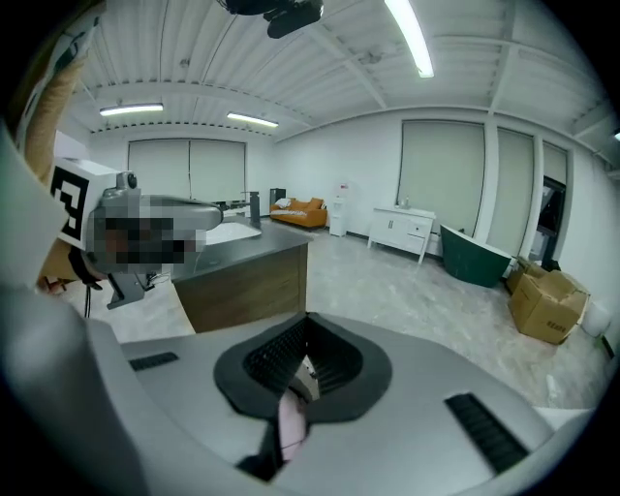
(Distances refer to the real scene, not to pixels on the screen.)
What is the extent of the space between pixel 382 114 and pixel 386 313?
3.459 m

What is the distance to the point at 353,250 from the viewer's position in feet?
8.264

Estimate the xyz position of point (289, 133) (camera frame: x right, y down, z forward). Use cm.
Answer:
(-61.2, -326.1, 376.7)

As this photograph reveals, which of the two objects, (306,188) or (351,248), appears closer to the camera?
(351,248)

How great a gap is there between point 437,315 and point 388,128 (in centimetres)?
316.9

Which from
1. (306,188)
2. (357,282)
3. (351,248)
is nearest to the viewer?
(357,282)

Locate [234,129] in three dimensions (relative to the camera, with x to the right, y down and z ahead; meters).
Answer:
(-2.218, -3.349, 3.422)

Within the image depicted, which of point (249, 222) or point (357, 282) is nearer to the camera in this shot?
point (249, 222)

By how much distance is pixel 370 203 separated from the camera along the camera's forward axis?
114.43 inches

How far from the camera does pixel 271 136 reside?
4171mm

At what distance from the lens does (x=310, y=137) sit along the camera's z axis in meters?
3.495

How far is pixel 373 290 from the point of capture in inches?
57.10

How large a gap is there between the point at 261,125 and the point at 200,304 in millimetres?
4749

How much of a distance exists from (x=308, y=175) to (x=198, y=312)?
13.421 feet

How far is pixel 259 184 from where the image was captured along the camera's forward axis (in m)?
4.541

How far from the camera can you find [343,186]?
297.3 cm

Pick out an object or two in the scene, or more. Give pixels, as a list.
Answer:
- pink cloth (289,427)

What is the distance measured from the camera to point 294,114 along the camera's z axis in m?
2.697
